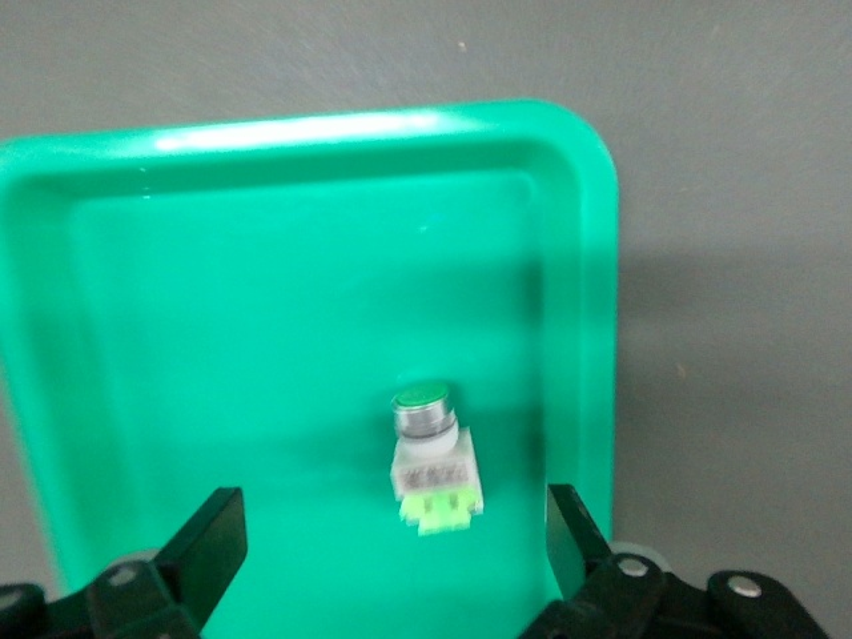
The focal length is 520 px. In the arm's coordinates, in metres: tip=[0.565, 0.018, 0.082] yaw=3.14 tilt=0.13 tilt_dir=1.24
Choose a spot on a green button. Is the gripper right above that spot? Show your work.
Green button: pixel (433, 457)
Spot straight below the gripper: (413, 431)
Gap right in the picture ≈ 0.009 m
Gap up in the picture ≈ -0.013 m
Picture right, in the arm's axes = (cos(yaw), sin(yaw)) = (cos(3.14), sin(3.14)) = (-1.000, 0.002)
Picture up, in the arm's axes = (-sin(yaw), cos(yaw)) = (-0.002, -1.000)
Move = gap right * picture right + gap up * picture up = 0.009 * (-1.000, 0.002) + (-0.013) * (-0.002, -1.000) = (-0.009, 0.013) m
Goal = tip + move = (0.565, 0.018) + (-0.009, 0.013) = (0.556, 0.031) m
Length of the move = sqrt((-0.009)^2 + 0.013^2) = 0.016 m
Lined up (within 0.02 m)? 0.016 < 0.02, so yes
